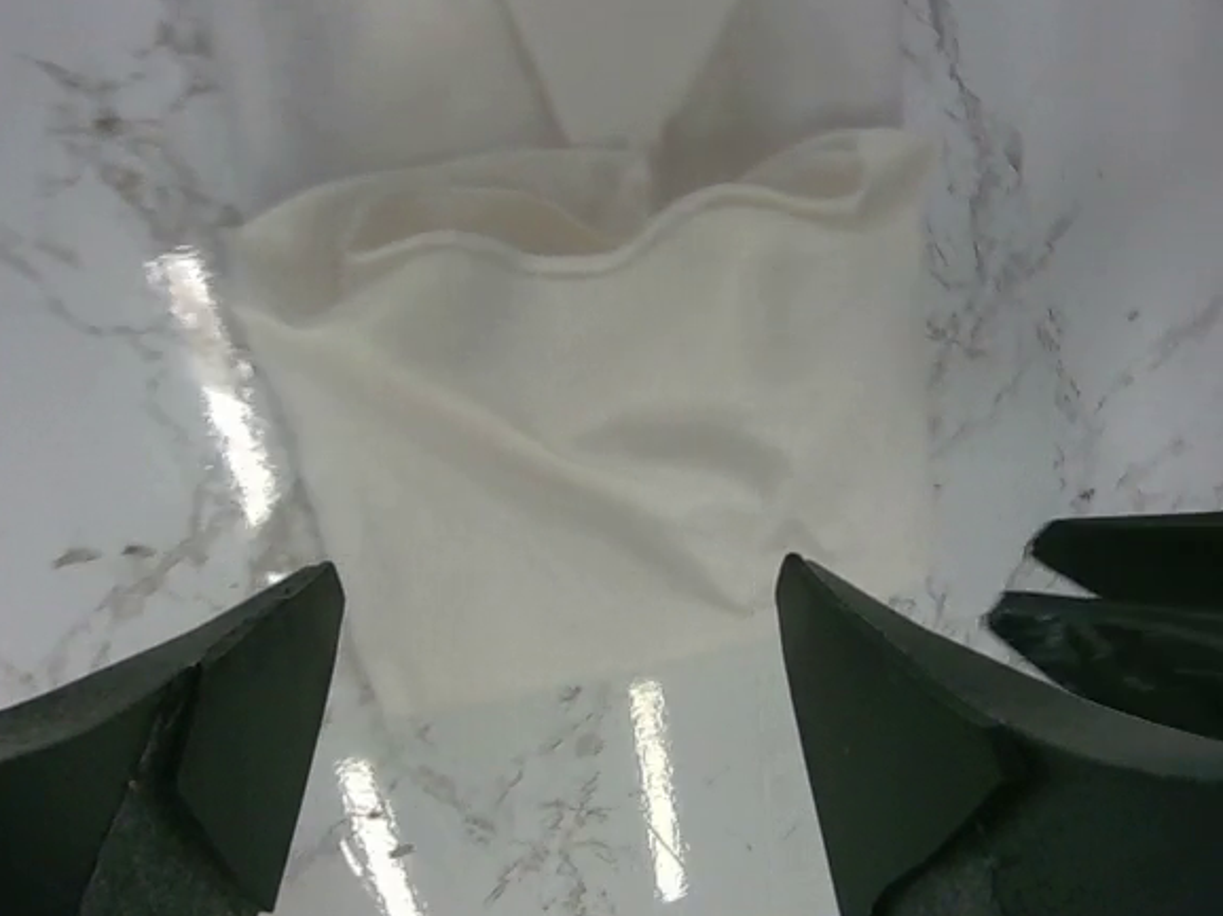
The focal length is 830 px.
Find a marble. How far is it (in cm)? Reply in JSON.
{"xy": [89, 491], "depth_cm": 26.8}
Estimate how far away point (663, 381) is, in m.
0.280
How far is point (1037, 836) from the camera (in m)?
0.067
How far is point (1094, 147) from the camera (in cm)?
30.2
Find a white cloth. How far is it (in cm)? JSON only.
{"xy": [578, 405], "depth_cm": 27.7}
